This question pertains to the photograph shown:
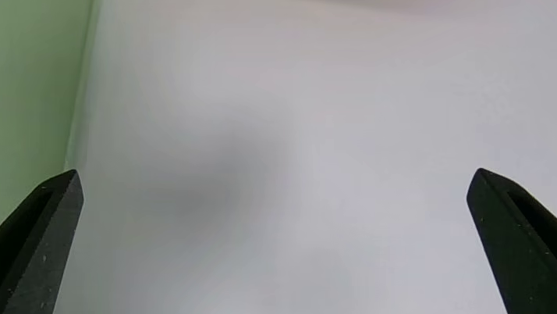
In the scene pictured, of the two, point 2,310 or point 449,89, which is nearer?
point 2,310

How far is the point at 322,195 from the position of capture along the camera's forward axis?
29.6cm

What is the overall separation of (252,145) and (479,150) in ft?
0.459

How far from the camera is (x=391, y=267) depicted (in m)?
0.291

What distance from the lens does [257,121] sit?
301 mm

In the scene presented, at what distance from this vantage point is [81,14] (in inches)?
11.57

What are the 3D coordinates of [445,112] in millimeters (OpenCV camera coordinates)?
(101, -26, 327)

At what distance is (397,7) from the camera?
1.125 feet

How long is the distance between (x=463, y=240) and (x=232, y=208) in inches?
5.41

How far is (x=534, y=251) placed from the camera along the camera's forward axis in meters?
0.102

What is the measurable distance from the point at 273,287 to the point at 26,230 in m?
0.193

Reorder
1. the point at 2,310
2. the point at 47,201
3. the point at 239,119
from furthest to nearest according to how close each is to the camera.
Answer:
the point at 239,119 → the point at 47,201 → the point at 2,310

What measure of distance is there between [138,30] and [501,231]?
246 mm

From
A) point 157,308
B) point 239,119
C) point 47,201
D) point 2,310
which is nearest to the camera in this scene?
point 2,310

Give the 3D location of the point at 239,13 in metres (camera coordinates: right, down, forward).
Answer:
(-0.025, -0.086, 0.319)

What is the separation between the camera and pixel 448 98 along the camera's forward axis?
1.084 ft

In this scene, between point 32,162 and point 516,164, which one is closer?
point 32,162

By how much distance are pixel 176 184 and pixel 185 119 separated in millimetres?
39

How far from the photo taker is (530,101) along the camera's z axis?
0.341 m

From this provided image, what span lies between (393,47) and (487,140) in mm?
82

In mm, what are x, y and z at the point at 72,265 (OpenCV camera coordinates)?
(-110, 57, 256)

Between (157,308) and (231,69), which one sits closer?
(157,308)

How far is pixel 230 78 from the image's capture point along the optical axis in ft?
1.003
